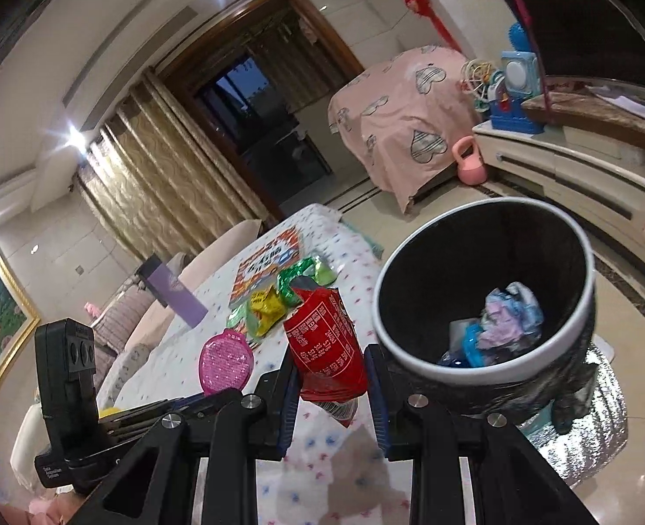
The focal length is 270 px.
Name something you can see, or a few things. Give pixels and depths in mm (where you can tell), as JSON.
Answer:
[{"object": "TV cabinet", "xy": [587, 174]}, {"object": "purple bottle", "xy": [175, 294], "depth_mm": 548}, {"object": "round bin", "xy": [587, 261]}, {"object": "red snack packet", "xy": [328, 344], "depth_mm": 99}]

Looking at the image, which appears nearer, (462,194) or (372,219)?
(462,194)

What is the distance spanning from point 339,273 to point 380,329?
182 millimetres

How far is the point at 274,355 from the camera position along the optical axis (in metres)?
0.321

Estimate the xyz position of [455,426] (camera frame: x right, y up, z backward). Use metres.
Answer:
(0.040, -0.048, -0.062)

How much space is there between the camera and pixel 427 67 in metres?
1.111

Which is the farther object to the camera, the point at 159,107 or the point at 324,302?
the point at 159,107

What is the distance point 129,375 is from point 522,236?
6.820ft

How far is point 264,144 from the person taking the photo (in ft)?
11.260

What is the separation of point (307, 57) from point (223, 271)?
3.449 m

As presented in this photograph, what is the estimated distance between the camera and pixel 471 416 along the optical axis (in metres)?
0.130

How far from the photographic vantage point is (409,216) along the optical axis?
56.84 inches

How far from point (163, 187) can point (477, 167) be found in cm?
257.2

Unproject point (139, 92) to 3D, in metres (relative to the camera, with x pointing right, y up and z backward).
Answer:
(-1.732, 1.636, -1.705)

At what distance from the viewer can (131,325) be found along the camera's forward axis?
195.3 cm

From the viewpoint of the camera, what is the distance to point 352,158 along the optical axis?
3484 mm

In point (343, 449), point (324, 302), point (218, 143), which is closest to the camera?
point (324, 302)

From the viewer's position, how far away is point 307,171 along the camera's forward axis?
3649 mm
